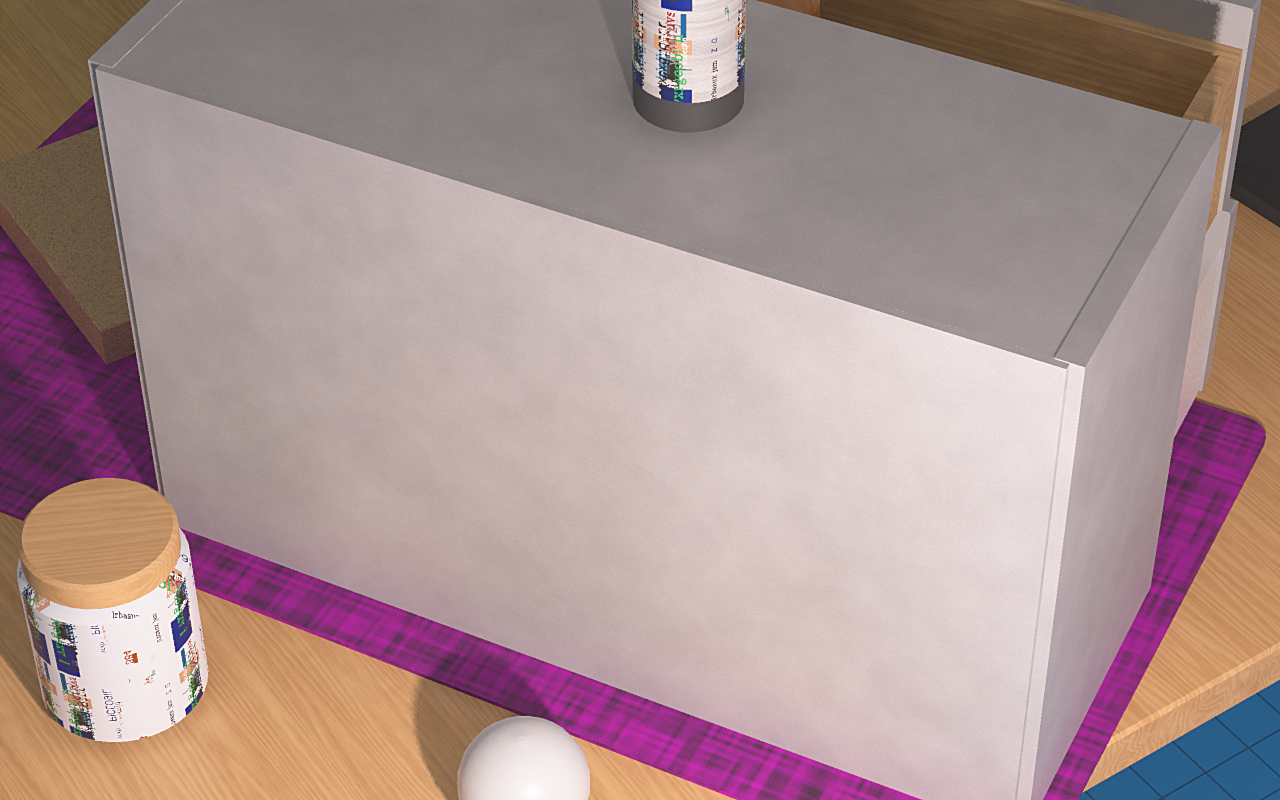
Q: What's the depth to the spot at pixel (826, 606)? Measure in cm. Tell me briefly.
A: Maybe 124cm.
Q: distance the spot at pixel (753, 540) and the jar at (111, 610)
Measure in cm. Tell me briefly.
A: Estimated: 28cm.
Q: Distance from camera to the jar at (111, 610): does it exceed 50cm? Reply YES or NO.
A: YES
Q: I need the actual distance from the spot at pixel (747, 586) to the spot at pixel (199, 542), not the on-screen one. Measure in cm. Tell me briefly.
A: The distance is about 30cm.
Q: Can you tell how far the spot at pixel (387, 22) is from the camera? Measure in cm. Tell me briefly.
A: Roughly 126cm.
